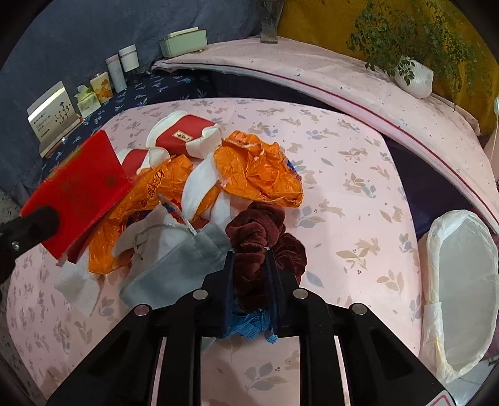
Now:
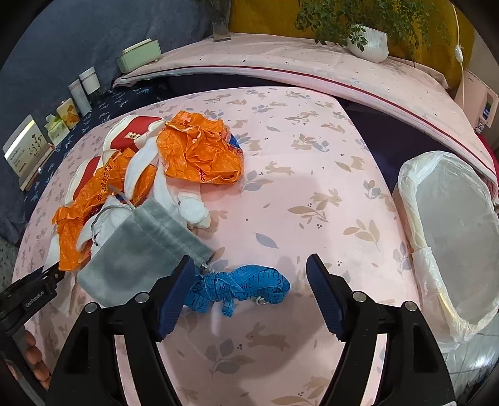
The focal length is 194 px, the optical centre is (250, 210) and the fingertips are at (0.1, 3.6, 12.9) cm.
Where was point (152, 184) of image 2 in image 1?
[213, 205]
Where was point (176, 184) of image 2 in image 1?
[235, 201]
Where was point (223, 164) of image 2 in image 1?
[284, 188]
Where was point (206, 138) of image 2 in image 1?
[266, 159]
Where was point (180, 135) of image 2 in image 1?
[240, 152]
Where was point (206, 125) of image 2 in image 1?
[263, 146]
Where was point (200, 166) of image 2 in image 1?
[262, 186]
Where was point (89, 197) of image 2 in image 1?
[132, 200]
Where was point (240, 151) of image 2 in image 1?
[300, 178]
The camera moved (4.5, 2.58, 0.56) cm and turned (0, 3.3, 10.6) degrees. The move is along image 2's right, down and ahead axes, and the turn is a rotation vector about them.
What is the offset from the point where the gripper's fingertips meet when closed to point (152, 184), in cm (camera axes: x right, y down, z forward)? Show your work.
Match in image 1: (213, 205)
Lens distortion: too large to triangulate
Estimated depth ≈ 14.9 cm
Right of the camera ≈ -8.4 cm
Down from the camera ≈ -2.2 cm
Offset = (right, down, depth) - fingertips = (-8.4, -2.2, 14.9) - (0.1, 3.6, 12.9) = (-8.5, -5.8, 2.0) cm
Between the fingers? no
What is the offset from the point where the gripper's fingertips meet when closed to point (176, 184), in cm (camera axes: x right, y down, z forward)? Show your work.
Match in image 1: (235, 201)
Lens distortion: too large to triangulate
Estimated depth ≈ 15.6 cm
Right of the camera ≈ -6.3 cm
Down from the camera ≈ -2.2 cm
Offset = (right, down, depth) - fingertips = (-6.3, -2.2, 15.6) - (0.1, 3.6, 12.9) = (-6.4, -5.8, 2.7) cm
Between the fingers? no
